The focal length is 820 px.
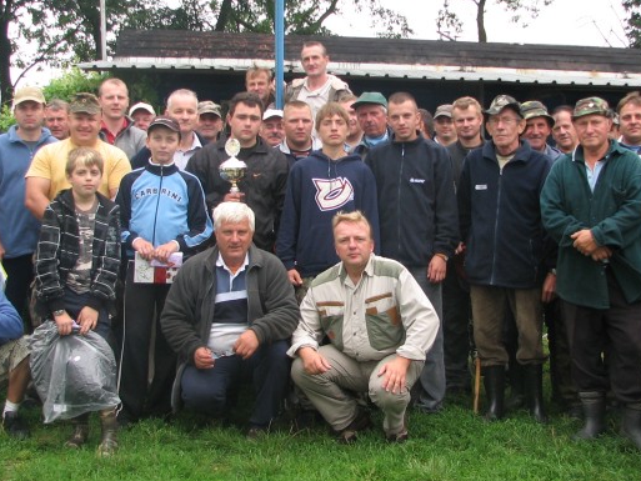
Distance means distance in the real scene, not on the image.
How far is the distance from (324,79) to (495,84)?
15.8 feet

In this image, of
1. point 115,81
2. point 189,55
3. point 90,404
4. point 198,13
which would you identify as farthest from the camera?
point 198,13

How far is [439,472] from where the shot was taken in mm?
4108

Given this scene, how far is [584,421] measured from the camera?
4950 mm

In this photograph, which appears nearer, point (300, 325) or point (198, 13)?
point (300, 325)

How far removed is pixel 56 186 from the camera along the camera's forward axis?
17.3ft

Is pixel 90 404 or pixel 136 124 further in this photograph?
pixel 136 124

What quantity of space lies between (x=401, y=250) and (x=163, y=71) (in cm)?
598

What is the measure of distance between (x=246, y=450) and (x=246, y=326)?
2.42ft

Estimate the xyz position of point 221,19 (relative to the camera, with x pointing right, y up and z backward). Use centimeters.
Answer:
(-274, 614, -2264)

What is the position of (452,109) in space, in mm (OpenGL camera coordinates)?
(1051, 1041, -6410)

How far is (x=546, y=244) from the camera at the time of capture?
205 inches

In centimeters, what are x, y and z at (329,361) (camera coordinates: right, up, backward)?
(5, -71, -482)

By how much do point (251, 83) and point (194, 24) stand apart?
56.4 ft

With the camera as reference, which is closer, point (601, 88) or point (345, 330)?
point (345, 330)

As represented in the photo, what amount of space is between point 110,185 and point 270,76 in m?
2.26

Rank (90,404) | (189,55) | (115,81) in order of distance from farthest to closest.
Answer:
1. (189,55)
2. (115,81)
3. (90,404)

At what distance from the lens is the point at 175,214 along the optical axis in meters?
5.10

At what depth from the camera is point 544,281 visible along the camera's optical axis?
17.3 ft

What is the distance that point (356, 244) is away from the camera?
465 cm

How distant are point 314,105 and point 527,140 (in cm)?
182

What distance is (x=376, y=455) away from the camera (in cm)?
443

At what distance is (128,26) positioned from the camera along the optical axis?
69.1ft
